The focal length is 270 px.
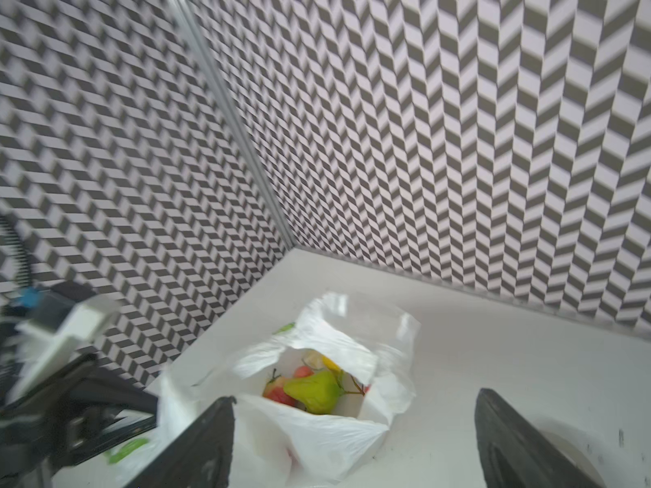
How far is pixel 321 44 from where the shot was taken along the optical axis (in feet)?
1.452

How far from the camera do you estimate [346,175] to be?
0.582 meters

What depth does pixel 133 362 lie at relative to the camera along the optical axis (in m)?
0.660

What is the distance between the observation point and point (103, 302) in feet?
0.748

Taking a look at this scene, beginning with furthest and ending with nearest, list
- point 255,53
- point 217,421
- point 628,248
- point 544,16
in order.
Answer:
point 255,53
point 628,248
point 544,16
point 217,421

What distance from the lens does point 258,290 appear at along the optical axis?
73.0cm

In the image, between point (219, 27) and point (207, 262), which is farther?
point (207, 262)

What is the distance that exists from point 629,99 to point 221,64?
686 mm

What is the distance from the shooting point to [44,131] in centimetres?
48.3

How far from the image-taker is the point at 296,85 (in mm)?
524

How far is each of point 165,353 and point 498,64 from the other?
0.878 m

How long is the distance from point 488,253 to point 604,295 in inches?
6.34

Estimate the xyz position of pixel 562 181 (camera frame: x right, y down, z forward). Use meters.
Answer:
(0.315, -0.078, 0.366)

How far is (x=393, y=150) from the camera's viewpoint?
1.572 feet

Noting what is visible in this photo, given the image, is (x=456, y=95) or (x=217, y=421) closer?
(x=217, y=421)

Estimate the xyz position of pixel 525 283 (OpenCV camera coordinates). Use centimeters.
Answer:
(34.8, 6.4, 47.9)

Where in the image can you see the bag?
[328,434]

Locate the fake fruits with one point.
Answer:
(313, 391)

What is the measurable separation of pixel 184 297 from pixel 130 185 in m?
0.296
